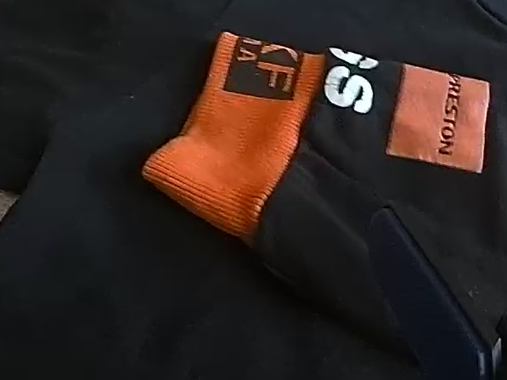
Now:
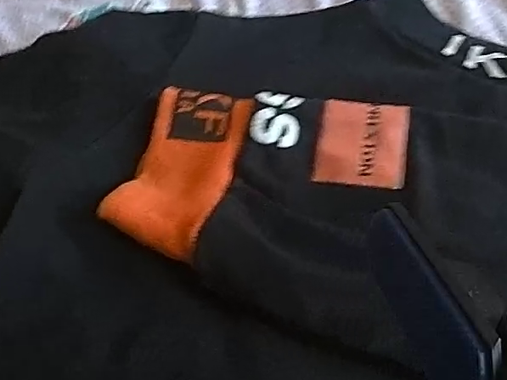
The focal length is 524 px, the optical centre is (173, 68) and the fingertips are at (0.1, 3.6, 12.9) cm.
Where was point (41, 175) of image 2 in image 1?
[71, 122]
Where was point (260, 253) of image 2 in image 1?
[329, 233]
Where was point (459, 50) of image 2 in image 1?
out of view
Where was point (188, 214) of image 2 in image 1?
[250, 182]
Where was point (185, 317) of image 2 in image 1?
[238, 304]
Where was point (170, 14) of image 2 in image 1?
out of view
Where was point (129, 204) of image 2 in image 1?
[179, 164]
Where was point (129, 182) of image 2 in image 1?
[178, 138]
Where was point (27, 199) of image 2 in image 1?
[54, 150]
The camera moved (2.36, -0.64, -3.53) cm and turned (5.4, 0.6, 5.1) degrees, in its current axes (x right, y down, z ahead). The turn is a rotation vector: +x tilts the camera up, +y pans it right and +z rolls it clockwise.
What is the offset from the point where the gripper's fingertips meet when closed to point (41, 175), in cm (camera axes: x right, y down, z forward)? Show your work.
Match in image 1: (71, 122)
Lens distortion: too large to triangulate
Estimated depth ~ 24.3 cm
Right of the camera ~ -6.4 cm
Down from the camera ~ 5.2 cm
Offset = (right, down, depth) - fingertips = (-6.4, 5.2, 24.3) - (0.1, 3.6, 12.9) = (-6.5, 1.6, 11.4) cm
Between the fingers? no
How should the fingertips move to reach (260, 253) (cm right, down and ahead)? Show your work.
Match in image 1: (329, 233)
Lens distortion: too large to triangulate
Estimated depth ~ 19.2 cm
Right of the camera ~ 3.4 cm
Down from the camera ~ 7.2 cm
Offset = (right, down, depth) - fingertips = (3.4, 7.2, 19.2) - (0.1, 3.6, 12.9) = (3.3, 3.6, 6.3) cm
Between the fingers? no
